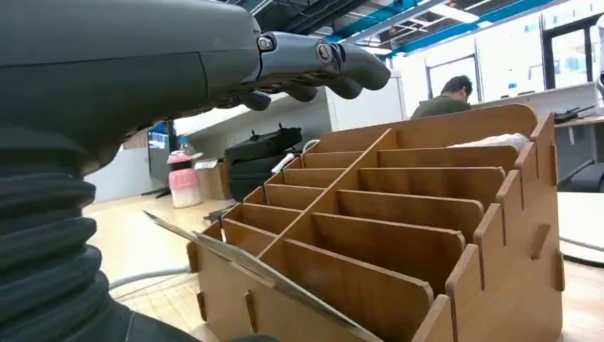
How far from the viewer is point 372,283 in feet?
0.408

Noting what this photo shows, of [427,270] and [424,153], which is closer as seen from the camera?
[427,270]

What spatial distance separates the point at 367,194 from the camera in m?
0.177

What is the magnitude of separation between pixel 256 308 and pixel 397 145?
15.3 centimetres

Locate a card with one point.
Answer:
(235,260)

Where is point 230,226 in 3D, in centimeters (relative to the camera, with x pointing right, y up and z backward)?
(-5.3, -4.0, -23.2)

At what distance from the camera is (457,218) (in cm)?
14.0

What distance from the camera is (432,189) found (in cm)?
17.0

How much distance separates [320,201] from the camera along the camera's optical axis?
0.190 meters

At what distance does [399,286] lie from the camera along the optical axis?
11.4cm

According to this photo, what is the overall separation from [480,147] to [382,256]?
8.1 centimetres

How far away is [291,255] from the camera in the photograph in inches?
6.59

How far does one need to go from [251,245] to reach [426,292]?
12.5cm

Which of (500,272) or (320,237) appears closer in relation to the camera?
(500,272)

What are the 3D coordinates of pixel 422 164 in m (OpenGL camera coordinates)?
(0.076, 0.005, -0.194)

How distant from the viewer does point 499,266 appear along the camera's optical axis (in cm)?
12.2

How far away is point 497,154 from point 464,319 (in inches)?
3.70
